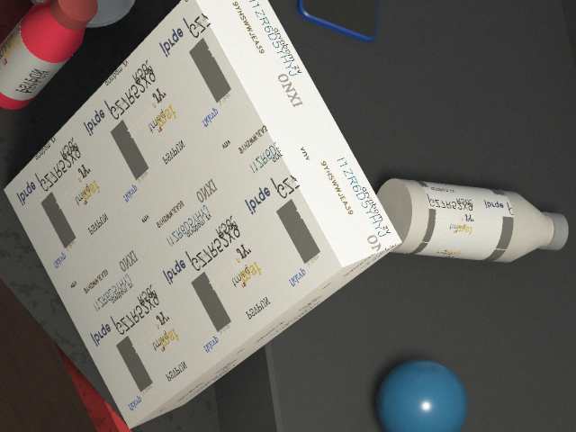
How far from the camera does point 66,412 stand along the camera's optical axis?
2364 mm

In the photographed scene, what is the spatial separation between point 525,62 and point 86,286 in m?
0.519

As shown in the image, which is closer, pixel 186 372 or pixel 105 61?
pixel 186 372

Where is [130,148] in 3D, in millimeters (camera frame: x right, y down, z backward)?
(-101, -44, -1387)

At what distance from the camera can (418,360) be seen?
157.1 centimetres

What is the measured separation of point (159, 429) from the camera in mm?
1499

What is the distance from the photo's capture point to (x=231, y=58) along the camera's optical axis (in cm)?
128.7

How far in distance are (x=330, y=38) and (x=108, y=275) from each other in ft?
1.199

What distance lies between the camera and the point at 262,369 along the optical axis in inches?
58.26

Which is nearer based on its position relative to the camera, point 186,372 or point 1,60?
point 186,372

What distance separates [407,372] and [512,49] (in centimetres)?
38.1

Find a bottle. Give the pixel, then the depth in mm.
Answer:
[468,221], 1645 mm

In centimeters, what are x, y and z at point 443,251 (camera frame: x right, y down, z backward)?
(11.9, 2.7, -165.1)

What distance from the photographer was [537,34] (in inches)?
72.72

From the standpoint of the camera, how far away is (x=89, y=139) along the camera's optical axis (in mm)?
1419

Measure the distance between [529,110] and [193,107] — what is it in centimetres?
54.5

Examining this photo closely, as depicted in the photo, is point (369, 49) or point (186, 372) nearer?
point (186, 372)

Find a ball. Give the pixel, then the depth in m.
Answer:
[421, 399], 1.544 m

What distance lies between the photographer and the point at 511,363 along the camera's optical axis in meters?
1.680
